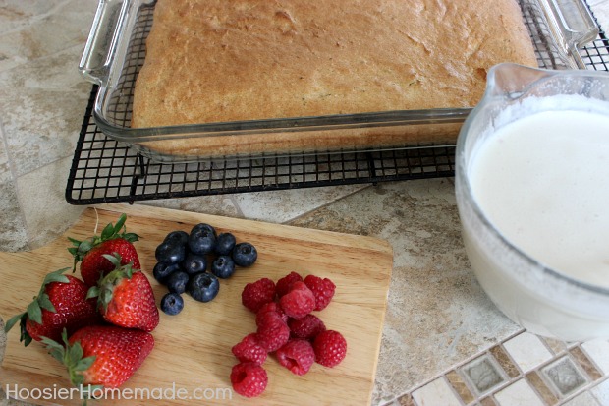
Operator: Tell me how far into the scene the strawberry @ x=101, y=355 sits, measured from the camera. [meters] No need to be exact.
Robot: 0.47 m
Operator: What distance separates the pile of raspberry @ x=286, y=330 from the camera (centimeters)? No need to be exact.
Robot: 49 cm
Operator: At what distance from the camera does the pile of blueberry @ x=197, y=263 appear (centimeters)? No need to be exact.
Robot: 53 cm
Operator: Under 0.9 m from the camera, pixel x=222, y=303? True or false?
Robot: true
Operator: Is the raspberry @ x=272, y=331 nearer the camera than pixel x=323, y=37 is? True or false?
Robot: true
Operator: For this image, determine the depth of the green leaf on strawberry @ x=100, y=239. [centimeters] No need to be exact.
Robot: 52 cm
